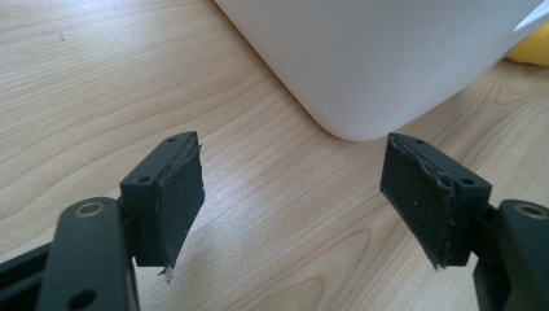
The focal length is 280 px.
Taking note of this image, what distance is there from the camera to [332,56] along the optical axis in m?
0.140

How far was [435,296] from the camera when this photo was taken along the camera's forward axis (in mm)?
143

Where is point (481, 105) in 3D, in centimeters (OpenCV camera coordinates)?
(17.2, -4.1, 23.0)

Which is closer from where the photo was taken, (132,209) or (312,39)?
(132,209)

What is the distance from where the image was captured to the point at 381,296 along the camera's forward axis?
0.137 meters

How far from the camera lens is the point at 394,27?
0.109m

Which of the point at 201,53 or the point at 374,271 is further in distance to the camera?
the point at 201,53

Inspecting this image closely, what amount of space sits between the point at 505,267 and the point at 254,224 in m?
0.102

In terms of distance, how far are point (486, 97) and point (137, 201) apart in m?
0.279

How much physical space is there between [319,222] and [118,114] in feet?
0.416

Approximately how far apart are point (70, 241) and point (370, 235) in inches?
5.38

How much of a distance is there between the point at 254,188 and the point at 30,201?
104 mm

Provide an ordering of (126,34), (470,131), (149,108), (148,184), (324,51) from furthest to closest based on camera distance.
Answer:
1. (470,131)
2. (126,34)
3. (149,108)
4. (324,51)
5. (148,184)

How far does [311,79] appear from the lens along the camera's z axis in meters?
0.159

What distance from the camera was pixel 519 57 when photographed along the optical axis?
264 mm

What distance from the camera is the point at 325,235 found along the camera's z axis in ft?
0.484

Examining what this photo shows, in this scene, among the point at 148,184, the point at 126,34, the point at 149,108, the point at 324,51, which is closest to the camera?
the point at 148,184

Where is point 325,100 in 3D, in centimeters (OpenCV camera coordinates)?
(2.9, -3.1, 15.7)

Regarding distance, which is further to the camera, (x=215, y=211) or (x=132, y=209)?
(x=215, y=211)

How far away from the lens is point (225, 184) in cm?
15.0

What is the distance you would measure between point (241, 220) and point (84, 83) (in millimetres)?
122

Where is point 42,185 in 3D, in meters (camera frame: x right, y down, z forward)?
(-0.109, 0.015, 0.131)

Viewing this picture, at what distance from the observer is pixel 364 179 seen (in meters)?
0.170
